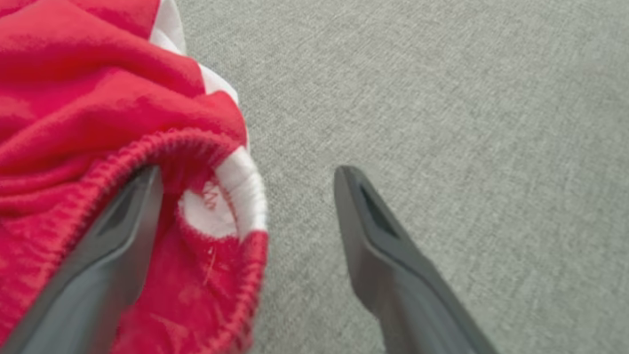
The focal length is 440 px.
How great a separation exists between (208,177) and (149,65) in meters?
0.035

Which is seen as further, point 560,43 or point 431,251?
point 560,43

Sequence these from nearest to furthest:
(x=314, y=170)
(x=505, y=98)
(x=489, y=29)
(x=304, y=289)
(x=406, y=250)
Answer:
(x=406, y=250) < (x=304, y=289) < (x=314, y=170) < (x=505, y=98) < (x=489, y=29)

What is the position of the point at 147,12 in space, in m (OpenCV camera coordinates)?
(-0.050, -0.049, 0.120)

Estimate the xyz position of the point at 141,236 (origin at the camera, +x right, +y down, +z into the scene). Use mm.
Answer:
(-34, 12, 82)

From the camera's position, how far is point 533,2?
0.239 metres

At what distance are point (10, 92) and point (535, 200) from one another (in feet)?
0.525

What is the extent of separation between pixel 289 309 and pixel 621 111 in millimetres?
165

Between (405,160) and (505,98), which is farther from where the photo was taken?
(505,98)

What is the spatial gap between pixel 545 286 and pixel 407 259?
7.6 cm

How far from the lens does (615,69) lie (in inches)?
8.43

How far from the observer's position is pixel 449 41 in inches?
8.04

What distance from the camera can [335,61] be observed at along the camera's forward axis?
0.182 meters

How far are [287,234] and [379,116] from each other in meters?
0.063

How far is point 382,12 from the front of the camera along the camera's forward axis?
8.30 inches

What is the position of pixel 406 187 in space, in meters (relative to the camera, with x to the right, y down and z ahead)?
(0.029, 0.003, 0.148)

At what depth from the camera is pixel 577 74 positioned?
20.6 centimetres

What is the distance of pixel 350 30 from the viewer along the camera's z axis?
0.651ft

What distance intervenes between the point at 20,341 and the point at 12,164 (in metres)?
0.047

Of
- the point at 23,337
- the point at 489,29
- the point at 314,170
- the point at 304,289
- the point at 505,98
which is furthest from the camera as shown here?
the point at 489,29

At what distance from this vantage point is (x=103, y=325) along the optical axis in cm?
6.7

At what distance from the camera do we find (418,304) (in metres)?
0.074

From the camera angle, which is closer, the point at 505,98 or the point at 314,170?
the point at 314,170
